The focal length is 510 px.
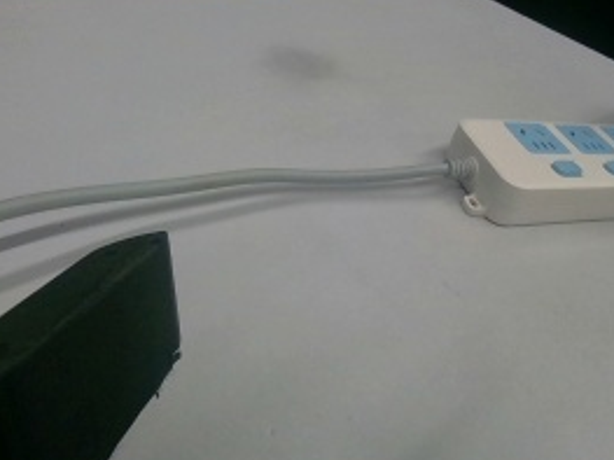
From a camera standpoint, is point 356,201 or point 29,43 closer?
point 356,201

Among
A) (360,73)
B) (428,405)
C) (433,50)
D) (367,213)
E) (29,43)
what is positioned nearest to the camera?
(428,405)

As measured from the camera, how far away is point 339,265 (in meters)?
0.238

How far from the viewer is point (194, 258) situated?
0.749ft

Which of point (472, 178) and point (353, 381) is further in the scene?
point (472, 178)

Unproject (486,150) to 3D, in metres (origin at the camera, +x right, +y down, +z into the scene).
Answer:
(0.104, -0.046, 0.281)

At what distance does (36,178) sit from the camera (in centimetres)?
25.2

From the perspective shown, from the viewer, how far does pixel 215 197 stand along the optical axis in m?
0.260

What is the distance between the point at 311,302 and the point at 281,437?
0.060 m

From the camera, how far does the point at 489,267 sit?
0.251m

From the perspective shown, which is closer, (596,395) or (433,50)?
(596,395)

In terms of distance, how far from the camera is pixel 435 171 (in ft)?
0.949

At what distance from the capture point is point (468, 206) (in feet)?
0.916

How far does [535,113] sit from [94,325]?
0.406 meters

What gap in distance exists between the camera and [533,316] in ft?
0.757

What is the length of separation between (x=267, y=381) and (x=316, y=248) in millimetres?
74

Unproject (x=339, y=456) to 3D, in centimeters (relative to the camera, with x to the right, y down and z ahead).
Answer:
(1.1, 7.6, 17.2)

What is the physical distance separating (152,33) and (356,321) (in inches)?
10.95

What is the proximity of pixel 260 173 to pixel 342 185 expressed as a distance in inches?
1.90

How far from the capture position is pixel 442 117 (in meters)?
0.362

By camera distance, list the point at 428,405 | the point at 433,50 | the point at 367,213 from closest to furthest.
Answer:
the point at 428,405
the point at 367,213
the point at 433,50

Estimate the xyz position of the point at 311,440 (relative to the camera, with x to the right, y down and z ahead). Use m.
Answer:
(0.002, 0.071, 0.175)
